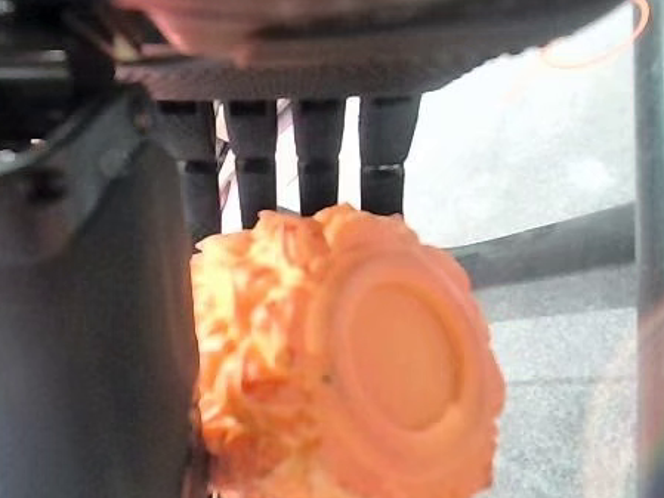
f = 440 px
Q1. How far apart are pixel (237, 312) and pixel (222, 392) in real space, point to point (cm)?
A1. 1.6 centimetres

Q2. Please tell me the depth of pixel (222, 392) as seen from the camera.
1) 13.6 centimetres 2) 8.2 centimetres 3) 22.4 centimetres
A2. 2

Q3. Depth to pixel (459, 71), please.
1) 7.1 centimetres 2) 11.5 centimetres 3) 4.4 centimetres 4) 18.6 centimetres
A3. 1

Q4. How far is pixel (62, 305) from pixel (459, 71)?
1) 6.4 centimetres 2) 4.5 centimetres
A4. 1

Q5. I'd like the distance from the camera to pixel (62, 305).
1) 6.1 centimetres 2) 4.3 centimetres
A5. 2

Q6. Camera-to-pixel (521, 232) range?
1) 30.1 centimetres 2) 13.9 centimetres 3) 64.8 centimetres 4) 139.9 centimetres
A6. 3

Q7. Find the depth of pixel (531, 238).
1) 94.7 centimetres 2) 62.2 centimetres 3) 26.9 centimetres 4) 40.9 centimetres
A7. 2

Q8. What's the length of the vector from pixel (460, 361) to pixel (531, 238)?
1) 57.1 centimetres 2) 27.7 centimetres 3) 117.8 centimetres 4) 243.1 centimetres
A8. 1

